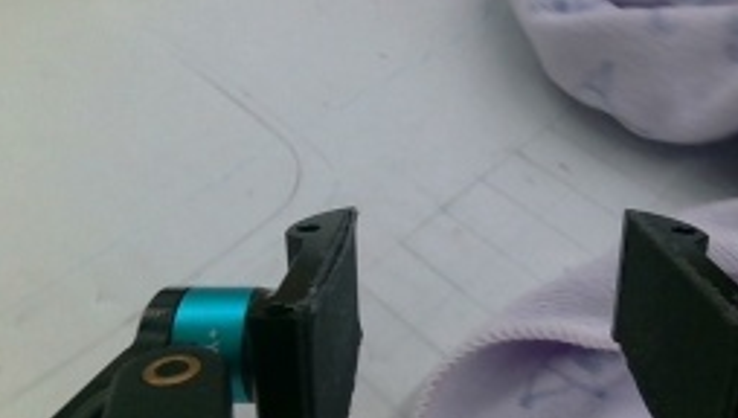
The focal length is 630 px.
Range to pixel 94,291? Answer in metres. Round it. 0.18 metres
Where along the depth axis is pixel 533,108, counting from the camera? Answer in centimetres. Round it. 24 centimetres
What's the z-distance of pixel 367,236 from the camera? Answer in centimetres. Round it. 19 centimetres
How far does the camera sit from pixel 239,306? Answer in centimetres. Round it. 8 centimetres
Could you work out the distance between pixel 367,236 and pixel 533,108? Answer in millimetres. 89 millimetres
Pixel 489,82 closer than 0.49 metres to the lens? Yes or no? yes
